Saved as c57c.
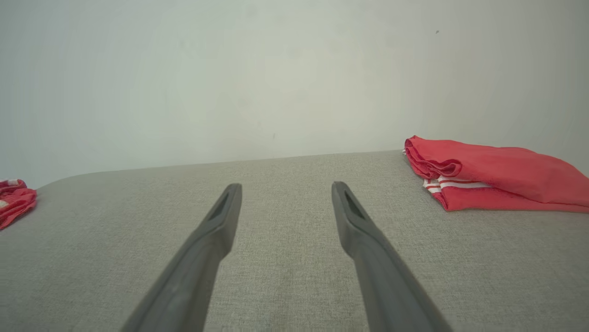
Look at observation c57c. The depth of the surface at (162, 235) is 27.5 cm.
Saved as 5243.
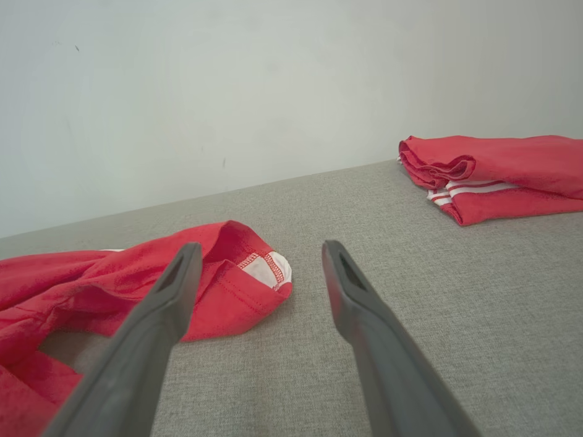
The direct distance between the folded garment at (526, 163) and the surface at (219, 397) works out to 30.7 cm.
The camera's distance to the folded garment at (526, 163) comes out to 27.2 cm.
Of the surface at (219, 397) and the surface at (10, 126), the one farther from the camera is the surface at (10, 126).
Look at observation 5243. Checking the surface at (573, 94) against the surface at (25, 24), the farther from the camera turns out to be the surface at (573, 94).
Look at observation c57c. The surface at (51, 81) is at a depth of 59.8 cm.
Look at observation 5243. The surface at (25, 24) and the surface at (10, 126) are 18.5 cm apart.
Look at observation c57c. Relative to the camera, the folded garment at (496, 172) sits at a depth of 25.0 cm.
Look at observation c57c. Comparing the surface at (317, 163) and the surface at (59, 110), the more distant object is the surface at (59, 110).
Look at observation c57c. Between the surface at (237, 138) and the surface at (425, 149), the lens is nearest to the surface at (425, 149).
